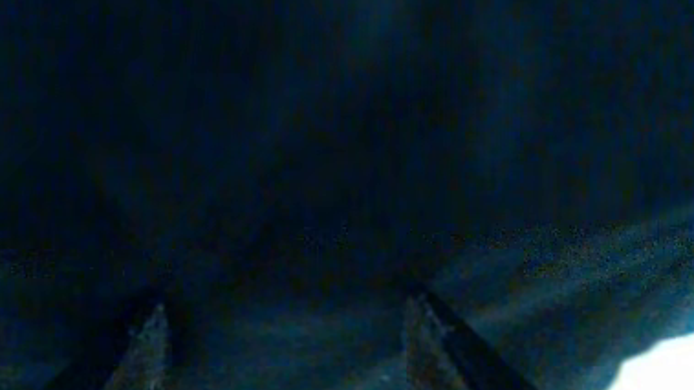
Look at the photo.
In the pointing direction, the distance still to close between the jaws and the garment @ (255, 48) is 1 inch.
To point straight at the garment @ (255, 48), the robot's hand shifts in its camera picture up.
